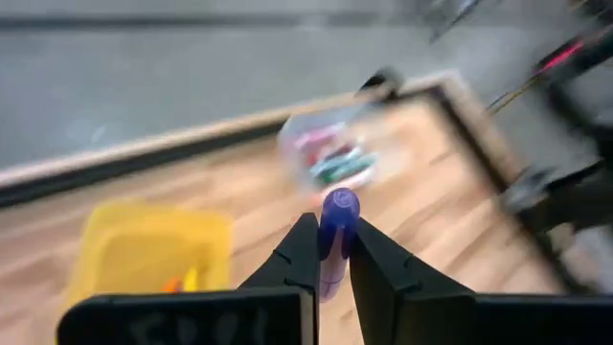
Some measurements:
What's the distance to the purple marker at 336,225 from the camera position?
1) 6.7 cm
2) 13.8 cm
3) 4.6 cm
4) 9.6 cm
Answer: 4
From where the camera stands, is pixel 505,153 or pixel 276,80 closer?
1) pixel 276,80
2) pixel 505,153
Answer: 2
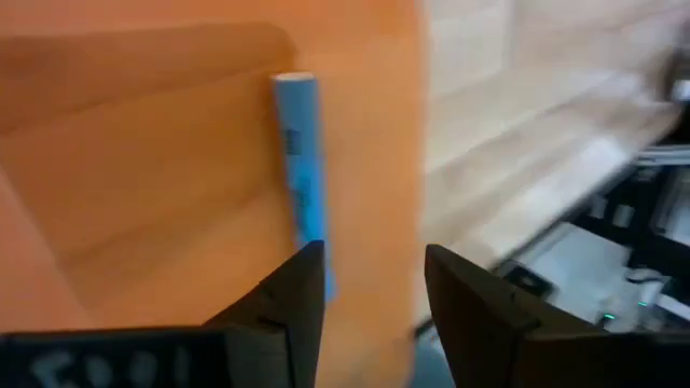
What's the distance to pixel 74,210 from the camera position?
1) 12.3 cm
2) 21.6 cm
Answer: 1
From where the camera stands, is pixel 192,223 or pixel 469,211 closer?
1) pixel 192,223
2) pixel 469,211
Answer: 1
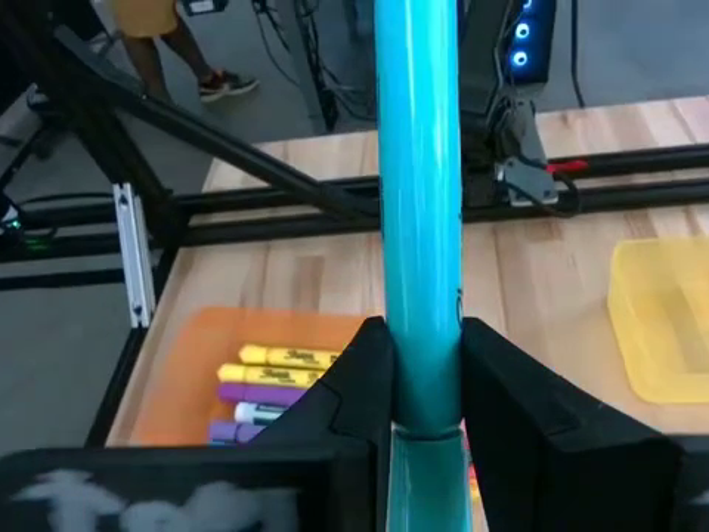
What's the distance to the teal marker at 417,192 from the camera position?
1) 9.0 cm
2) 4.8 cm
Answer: 1
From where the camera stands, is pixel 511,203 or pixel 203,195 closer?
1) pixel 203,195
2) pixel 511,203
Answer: 2
